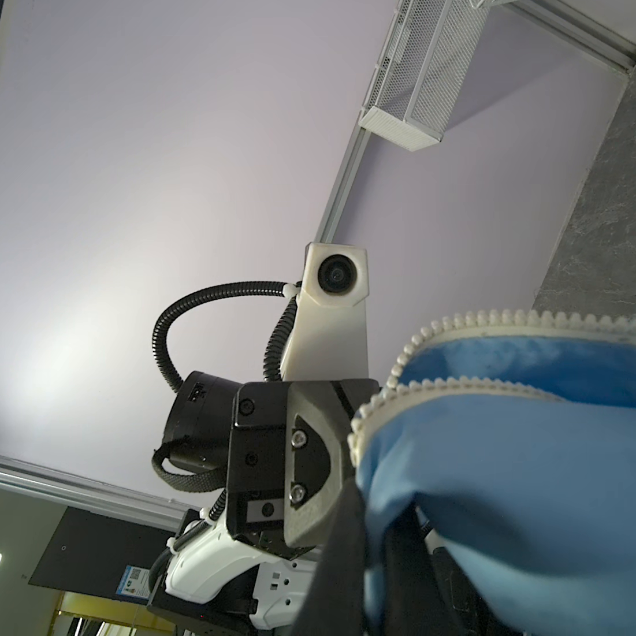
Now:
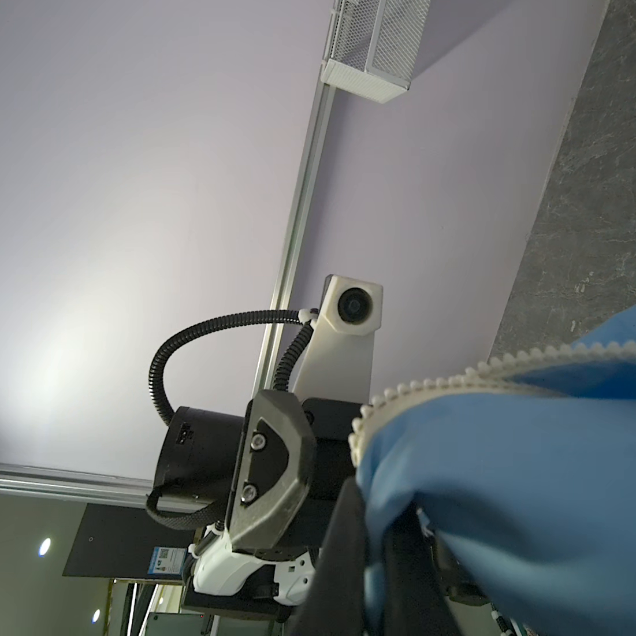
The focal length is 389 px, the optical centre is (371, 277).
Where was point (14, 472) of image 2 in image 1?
[2, 464]
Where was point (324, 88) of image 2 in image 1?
[360, 131]
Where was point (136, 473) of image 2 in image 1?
[121, 482]
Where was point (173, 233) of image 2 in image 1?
[200, 246]
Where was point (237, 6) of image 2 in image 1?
[290, 51]
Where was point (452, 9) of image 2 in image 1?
[483, 77]
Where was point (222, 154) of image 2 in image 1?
[258, 179]
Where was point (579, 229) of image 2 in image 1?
[588, 288]
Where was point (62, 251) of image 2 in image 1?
[93, 250]
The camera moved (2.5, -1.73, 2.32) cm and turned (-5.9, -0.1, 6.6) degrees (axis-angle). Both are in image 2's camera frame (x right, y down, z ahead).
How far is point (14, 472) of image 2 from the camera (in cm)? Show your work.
Match in image 1: (2, 464)
Lens distortion: small, but non-square pixels can throw off triangulation
Depth by eye: about 68.2 cm
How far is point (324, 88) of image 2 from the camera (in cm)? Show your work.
Match in image 1: (360, 131)
Lens distortion: small, but non-square pixels can throw off triangulation
Depth by eye: about 58.5 cm
